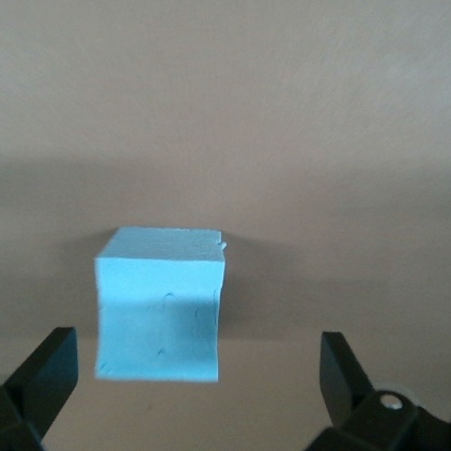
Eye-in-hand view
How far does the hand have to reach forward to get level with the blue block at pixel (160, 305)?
3.0 centimeters
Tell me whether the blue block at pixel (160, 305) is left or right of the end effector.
left
